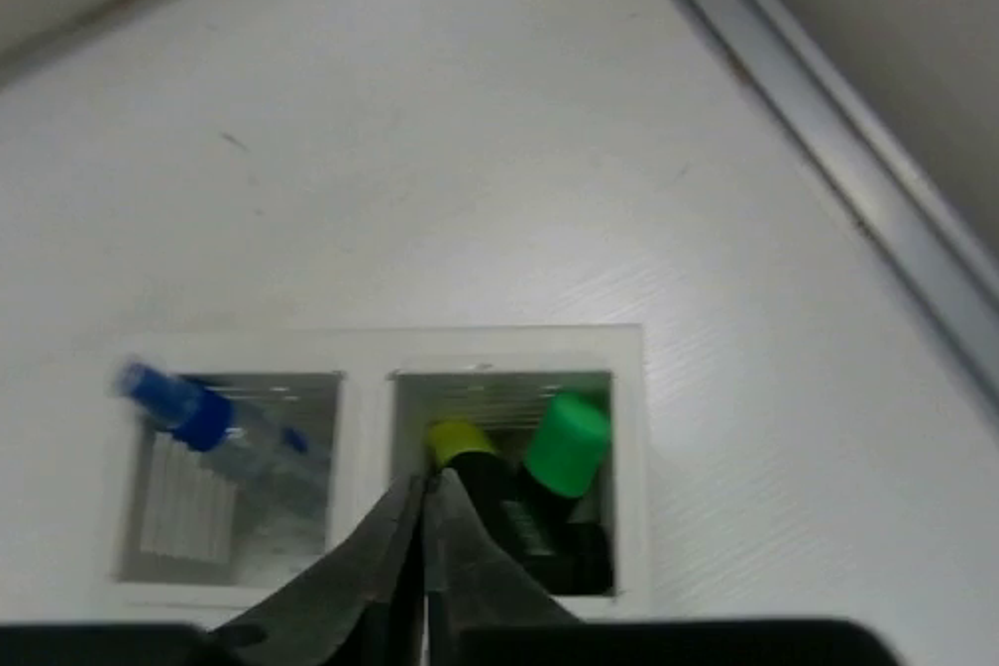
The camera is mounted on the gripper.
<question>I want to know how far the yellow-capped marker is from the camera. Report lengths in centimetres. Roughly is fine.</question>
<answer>28 cm</answer>
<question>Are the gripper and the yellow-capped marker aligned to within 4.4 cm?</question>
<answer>no</answer>
